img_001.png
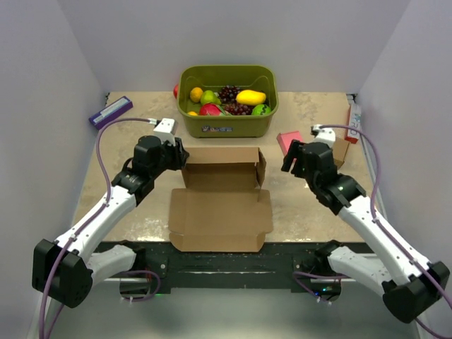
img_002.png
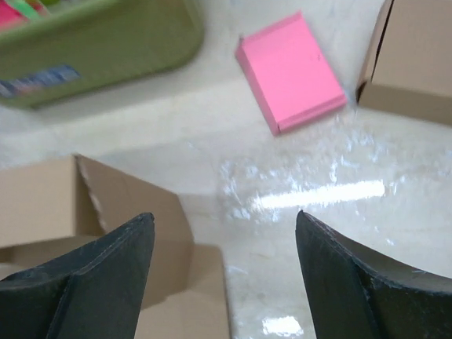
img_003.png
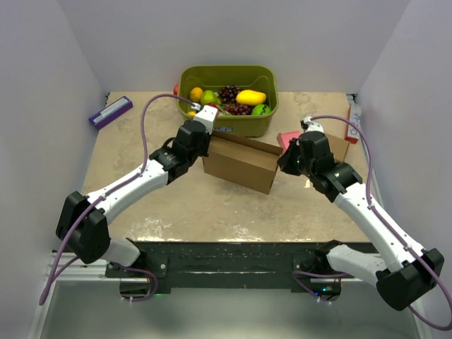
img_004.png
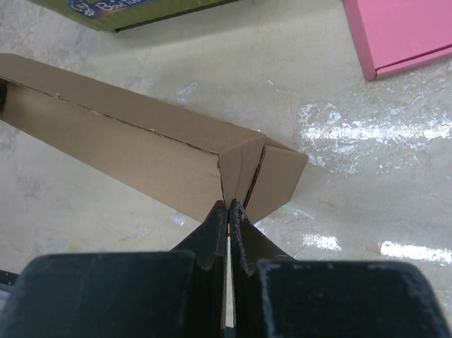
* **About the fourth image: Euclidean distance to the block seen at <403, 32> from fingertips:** 25.5 cm
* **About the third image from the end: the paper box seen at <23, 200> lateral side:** left
